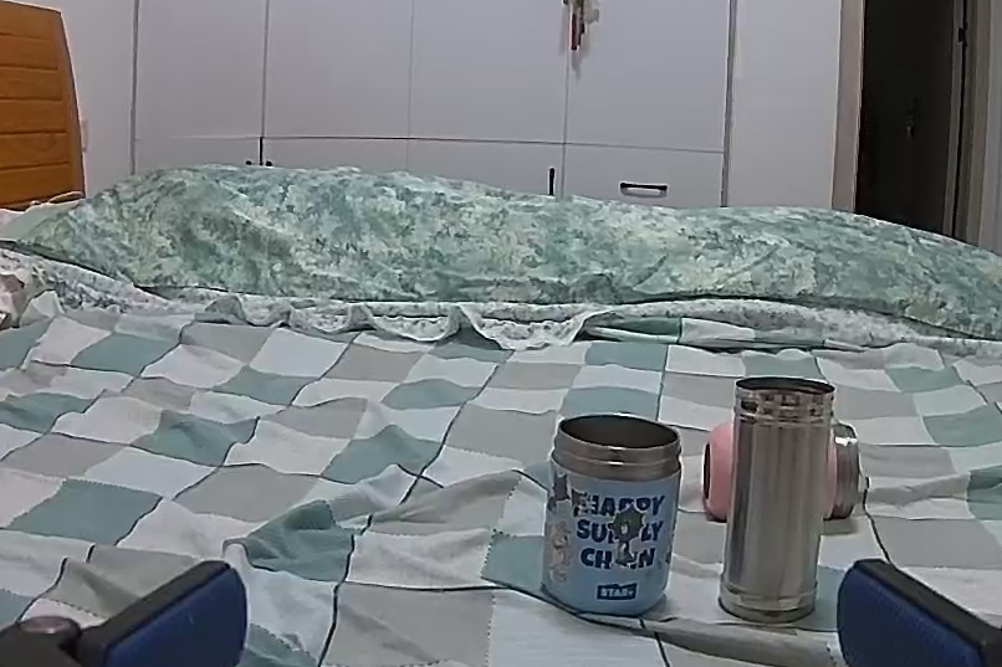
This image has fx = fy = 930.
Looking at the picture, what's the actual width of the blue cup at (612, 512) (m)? Somewhere near 0.078 metres.
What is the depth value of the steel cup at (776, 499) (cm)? The camera is 55.2 centimetres from the steel cup at (776, 499).
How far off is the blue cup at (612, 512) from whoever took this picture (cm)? It's about 53.7 centimetres away.
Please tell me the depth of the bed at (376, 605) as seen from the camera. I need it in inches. The depth is 21.2 inches.
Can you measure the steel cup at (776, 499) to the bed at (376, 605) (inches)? roughly 9.9 inches
